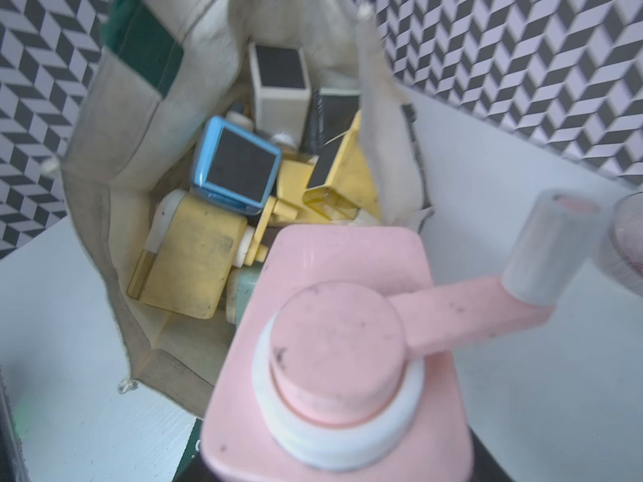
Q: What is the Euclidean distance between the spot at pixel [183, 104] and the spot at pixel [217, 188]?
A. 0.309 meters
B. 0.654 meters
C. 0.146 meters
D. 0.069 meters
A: D
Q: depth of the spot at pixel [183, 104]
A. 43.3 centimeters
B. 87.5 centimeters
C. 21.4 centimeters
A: C
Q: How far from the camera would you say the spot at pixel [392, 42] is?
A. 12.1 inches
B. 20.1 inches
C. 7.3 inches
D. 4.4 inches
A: B
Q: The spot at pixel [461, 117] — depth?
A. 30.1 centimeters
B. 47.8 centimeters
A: B
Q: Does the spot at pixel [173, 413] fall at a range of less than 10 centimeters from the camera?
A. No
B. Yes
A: A
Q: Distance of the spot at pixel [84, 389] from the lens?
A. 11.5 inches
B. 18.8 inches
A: A
